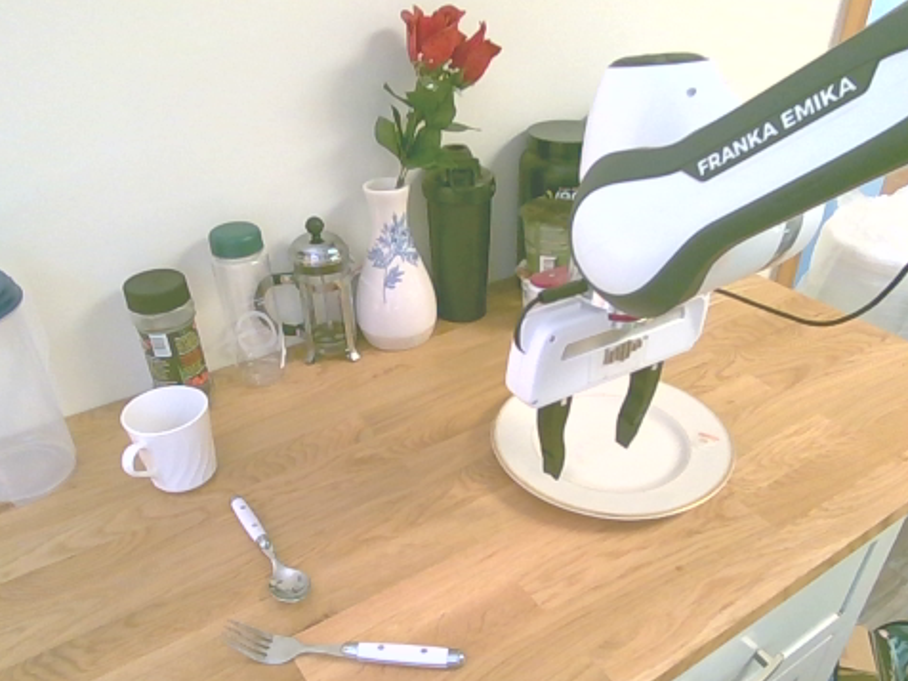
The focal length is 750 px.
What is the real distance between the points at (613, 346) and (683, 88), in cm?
20.3
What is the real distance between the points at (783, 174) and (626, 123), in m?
0.17
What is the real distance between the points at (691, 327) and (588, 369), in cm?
11.8
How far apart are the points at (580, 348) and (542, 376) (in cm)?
4.1
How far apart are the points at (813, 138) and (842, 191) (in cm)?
2.8
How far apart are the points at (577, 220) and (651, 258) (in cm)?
5.7
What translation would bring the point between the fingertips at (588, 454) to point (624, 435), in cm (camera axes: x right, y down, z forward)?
3.7, -1.8, 1.0
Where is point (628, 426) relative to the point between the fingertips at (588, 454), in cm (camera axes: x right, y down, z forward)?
3.8, -2.7, 0.1
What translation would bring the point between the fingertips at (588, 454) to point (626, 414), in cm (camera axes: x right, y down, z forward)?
3.6, -3.8, -0.1
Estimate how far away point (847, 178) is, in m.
0.34
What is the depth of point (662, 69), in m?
0.48
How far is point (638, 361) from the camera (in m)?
0.65
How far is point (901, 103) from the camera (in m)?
0.32
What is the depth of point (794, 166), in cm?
35.5
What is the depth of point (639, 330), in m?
0.63
